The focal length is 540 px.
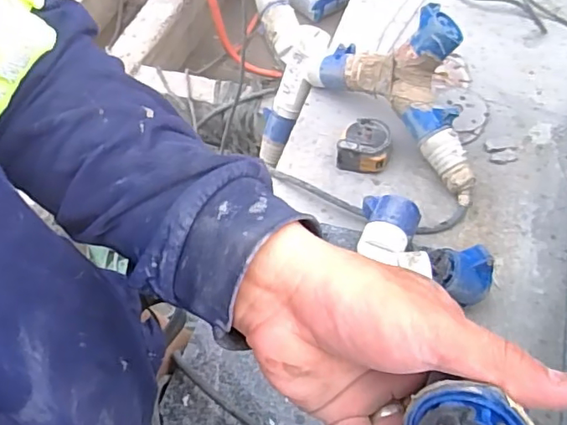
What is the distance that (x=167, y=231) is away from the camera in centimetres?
25.5

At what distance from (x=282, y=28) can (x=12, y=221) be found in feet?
2.129

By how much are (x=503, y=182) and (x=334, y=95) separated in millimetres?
271

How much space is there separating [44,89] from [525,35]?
2.619ft

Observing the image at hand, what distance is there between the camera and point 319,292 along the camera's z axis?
219mm

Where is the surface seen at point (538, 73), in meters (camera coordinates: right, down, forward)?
(0.385, -0.211, 0.808)

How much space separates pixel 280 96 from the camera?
0.859 meters

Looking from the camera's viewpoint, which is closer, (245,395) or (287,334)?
(287,334)

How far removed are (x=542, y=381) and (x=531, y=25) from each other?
82.8 cm

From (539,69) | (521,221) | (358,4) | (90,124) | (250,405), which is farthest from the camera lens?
(358,4)

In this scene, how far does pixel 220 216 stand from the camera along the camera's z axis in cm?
24.6

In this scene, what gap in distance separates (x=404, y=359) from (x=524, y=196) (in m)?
0.543

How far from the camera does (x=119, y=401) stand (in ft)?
1.149

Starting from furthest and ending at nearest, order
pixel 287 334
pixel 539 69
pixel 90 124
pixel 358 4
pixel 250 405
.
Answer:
pixel 358 4
pixel 539 69
pixel 250 405
pixel 90 124
pixel 287 334

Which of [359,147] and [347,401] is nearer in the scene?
[347,401]

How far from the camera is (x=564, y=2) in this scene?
90.7cm

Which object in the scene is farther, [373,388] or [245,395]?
[245,395]

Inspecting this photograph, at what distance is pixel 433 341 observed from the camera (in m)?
0.206

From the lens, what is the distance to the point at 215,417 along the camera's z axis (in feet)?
1.693

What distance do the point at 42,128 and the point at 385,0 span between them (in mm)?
799

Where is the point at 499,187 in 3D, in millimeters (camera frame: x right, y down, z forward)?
(277, -32, 688)

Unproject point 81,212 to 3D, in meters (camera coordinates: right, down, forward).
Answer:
(-0.105, 0.000, 0.288)

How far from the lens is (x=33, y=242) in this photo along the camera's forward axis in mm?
265
